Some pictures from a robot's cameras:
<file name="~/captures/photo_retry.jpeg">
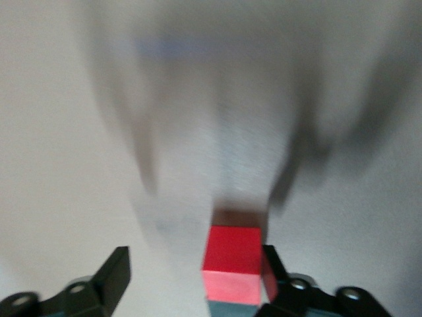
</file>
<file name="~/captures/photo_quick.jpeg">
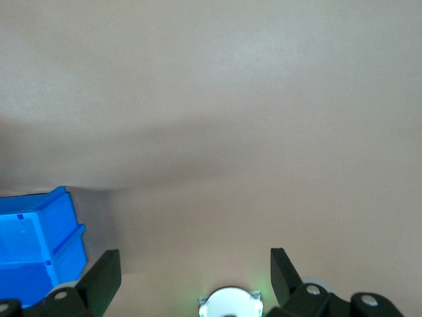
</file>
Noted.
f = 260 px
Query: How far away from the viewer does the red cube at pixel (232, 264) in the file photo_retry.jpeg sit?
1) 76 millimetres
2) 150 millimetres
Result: 2
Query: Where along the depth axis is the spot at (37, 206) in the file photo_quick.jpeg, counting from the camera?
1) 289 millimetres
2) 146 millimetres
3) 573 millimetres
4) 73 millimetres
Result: 3
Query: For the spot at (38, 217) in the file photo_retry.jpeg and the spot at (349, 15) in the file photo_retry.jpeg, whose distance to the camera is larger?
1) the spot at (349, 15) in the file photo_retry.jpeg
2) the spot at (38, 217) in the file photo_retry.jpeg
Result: 2
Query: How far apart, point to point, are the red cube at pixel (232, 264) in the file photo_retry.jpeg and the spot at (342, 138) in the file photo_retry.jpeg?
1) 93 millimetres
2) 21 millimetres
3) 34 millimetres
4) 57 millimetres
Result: 1
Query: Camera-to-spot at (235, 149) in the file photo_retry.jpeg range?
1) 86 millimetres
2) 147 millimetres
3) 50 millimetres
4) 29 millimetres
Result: 2
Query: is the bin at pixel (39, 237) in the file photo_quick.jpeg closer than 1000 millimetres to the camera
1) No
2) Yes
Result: 2
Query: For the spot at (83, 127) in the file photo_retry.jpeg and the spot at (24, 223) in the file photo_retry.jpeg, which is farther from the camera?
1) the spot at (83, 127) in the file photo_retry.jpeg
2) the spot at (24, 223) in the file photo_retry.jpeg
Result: 2
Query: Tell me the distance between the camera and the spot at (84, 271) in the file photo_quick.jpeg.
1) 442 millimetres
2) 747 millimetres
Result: 2
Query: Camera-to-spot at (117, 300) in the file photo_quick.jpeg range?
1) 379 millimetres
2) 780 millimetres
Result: 2
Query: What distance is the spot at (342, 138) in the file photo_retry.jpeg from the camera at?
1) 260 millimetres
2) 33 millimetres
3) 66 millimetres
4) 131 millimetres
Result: 4
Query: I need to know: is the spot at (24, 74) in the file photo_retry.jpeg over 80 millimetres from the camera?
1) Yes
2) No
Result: 1
